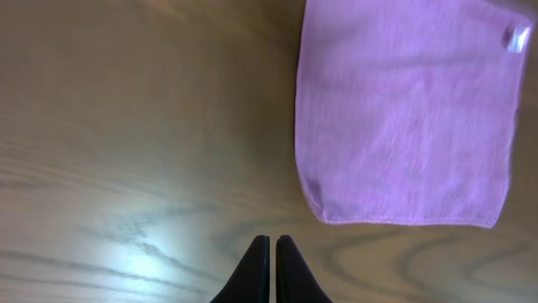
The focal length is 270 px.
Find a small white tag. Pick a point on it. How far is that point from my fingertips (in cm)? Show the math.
Where the fingertips would meet: pixel (268, 248), depth ≈ 9.5 cm
Small white tag: pixel (519, 37), depth ≈ 36.5 cm
Ahead = object depth − fingertip depth = 36.5 − 9.5 = 27.0 cm
Right of the fingertips ≈ 33.6 cm
Down from the fingertips ≈ -18.8 cm
Straight-line distance = √(ahead² + right² + down²) = √(27.0² + 33.6² + (-18.8)²) = 47.0 cm
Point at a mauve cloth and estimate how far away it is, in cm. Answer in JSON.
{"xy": [409, 72], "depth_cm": 32.8}
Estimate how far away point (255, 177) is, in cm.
28.6
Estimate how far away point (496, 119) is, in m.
0.354
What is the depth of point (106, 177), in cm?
25.6
